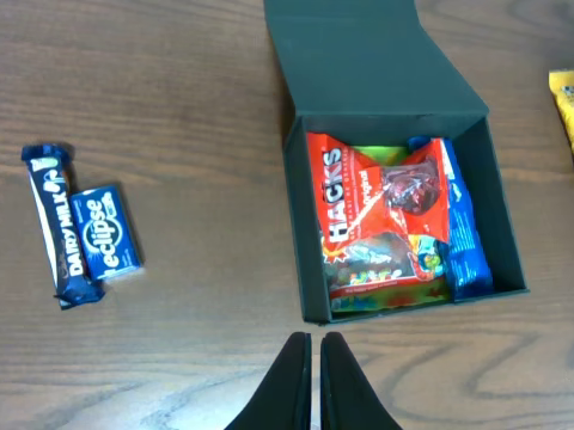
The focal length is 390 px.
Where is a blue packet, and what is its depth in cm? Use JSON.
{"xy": [113, 260], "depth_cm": 33.1}
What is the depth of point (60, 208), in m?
0.325
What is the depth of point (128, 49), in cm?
40.1
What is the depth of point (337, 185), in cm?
35.2
